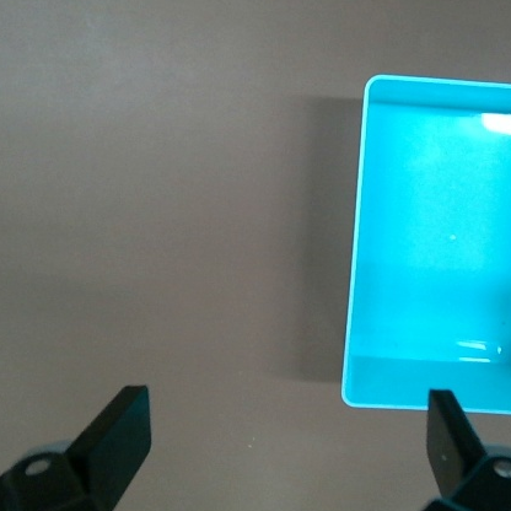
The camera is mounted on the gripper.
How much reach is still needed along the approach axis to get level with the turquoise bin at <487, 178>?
37.2 centimeters
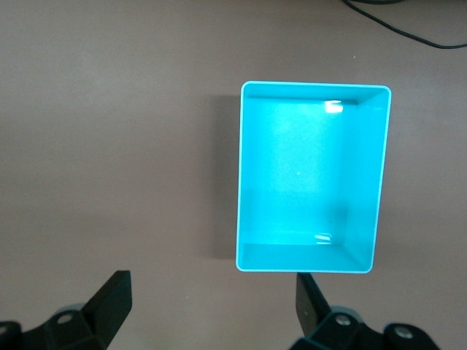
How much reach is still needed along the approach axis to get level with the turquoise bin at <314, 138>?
39.1 centimeters
